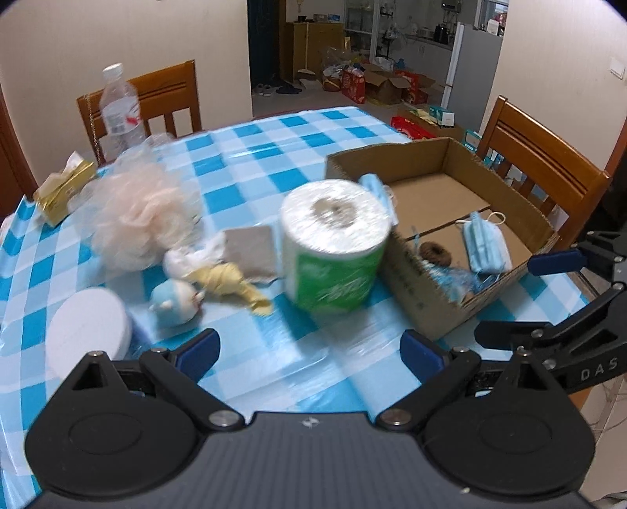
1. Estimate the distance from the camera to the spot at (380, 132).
~23.5 in
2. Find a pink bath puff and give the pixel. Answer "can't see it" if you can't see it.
(137, 212)
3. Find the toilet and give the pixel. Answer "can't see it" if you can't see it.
can't see it
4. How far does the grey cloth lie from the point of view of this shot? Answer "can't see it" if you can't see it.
~13.2 in
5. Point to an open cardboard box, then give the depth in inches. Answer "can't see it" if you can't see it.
(427, 302), 10.1 in
